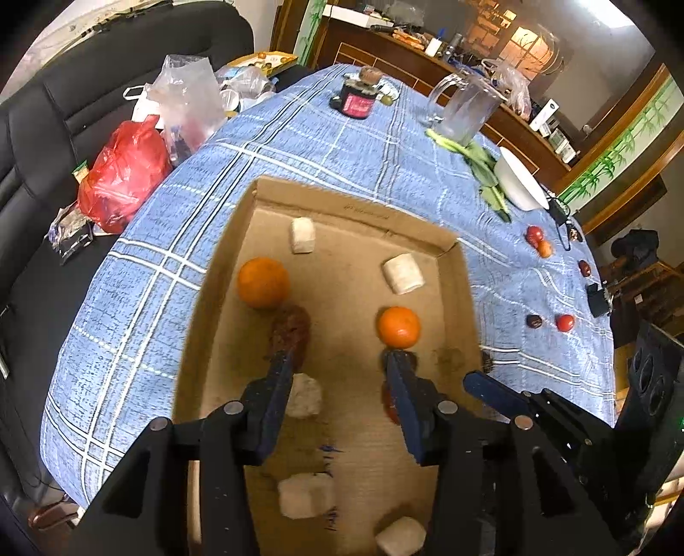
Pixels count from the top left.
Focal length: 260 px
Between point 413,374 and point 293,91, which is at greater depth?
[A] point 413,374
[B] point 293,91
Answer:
B
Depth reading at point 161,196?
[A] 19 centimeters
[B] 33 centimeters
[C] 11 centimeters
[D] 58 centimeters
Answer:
A
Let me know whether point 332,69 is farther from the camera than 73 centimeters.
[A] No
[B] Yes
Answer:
A
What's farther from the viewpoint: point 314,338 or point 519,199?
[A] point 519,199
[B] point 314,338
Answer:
A
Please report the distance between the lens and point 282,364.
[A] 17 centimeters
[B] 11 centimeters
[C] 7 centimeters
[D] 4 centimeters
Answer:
B
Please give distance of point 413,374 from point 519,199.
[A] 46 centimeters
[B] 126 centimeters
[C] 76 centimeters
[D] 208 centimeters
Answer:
A
